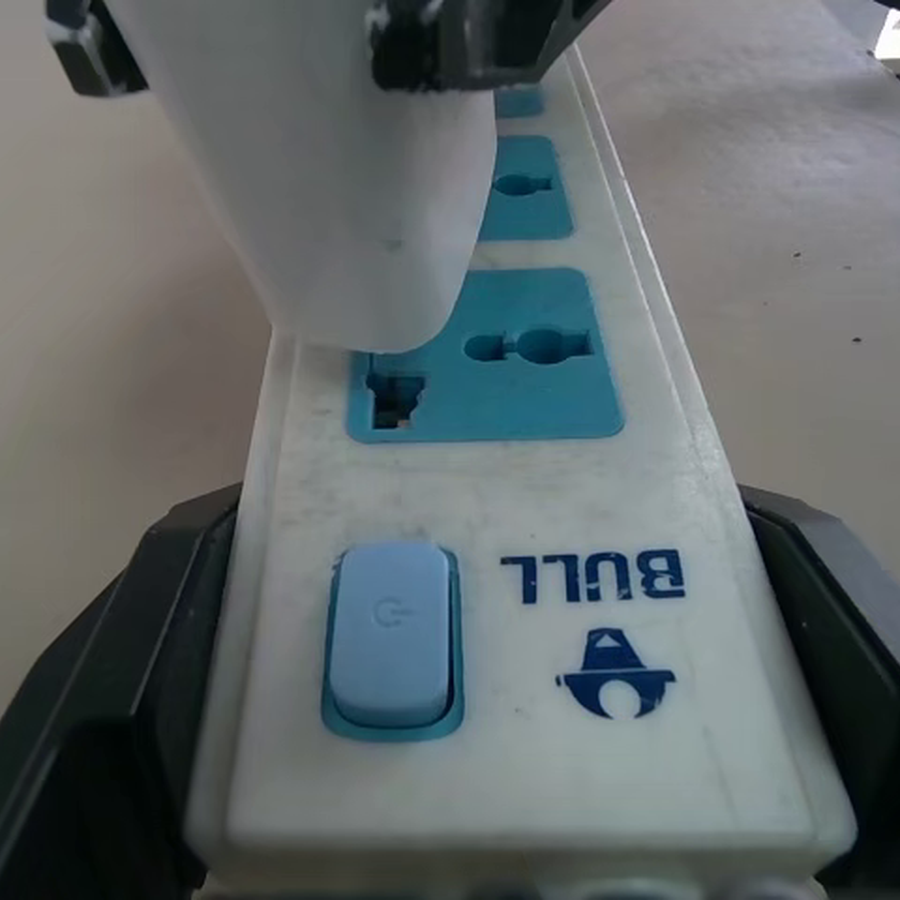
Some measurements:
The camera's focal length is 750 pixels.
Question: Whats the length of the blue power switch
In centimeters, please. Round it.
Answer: around 2 cm

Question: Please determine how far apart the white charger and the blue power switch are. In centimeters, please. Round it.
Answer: Straight line: 4 cm.

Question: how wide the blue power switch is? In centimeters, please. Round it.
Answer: I'd put it at 1 cm.

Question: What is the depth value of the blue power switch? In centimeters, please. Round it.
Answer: 7 cm or so.

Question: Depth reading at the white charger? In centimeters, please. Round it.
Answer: The white charger sits about 7 cm away.

